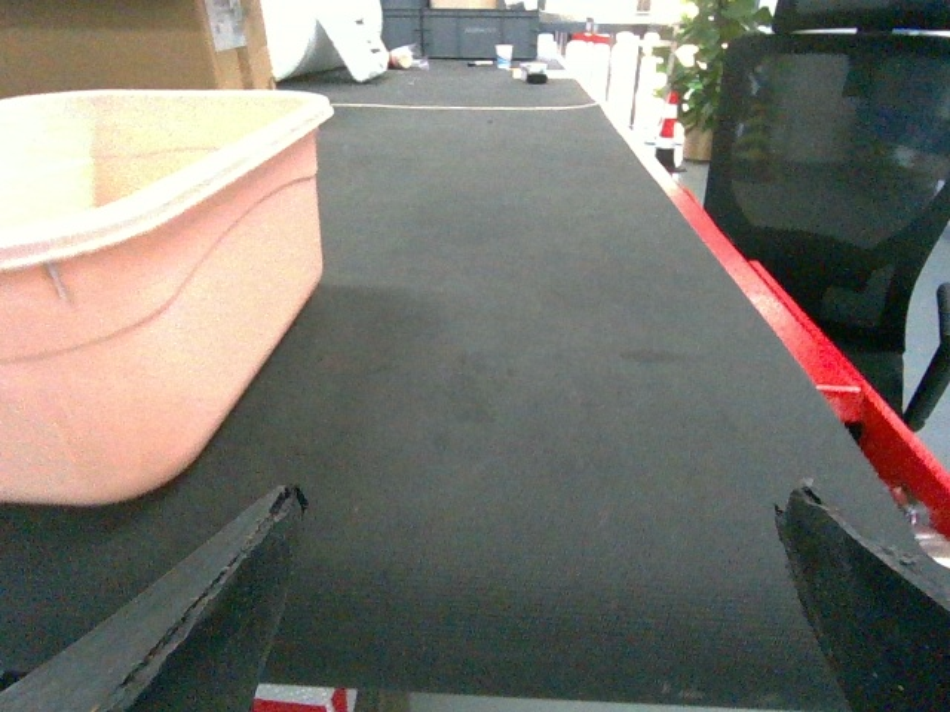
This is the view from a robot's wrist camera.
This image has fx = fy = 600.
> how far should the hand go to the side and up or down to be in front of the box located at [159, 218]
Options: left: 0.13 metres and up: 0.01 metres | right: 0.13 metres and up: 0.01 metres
left: 0.13 metres and up: 0.01 metres
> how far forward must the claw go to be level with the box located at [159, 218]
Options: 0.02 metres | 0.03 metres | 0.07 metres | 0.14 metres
0.14 metres
